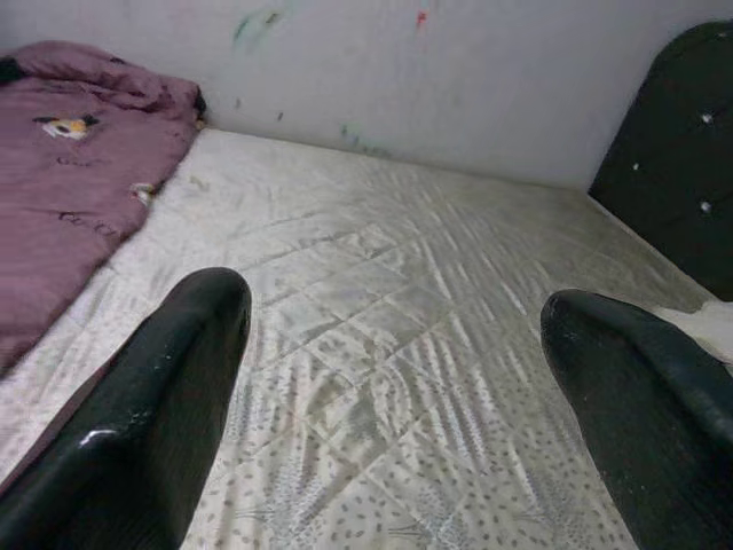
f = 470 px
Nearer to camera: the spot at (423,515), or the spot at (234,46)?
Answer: the spot at (423,515)
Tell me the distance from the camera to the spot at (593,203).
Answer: 1.484 m
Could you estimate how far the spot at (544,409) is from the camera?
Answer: 0.654 m
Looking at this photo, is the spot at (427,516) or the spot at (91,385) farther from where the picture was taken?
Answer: the spot at (427,516)
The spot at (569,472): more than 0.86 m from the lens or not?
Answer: no
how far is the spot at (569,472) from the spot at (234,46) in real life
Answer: 1.213 m
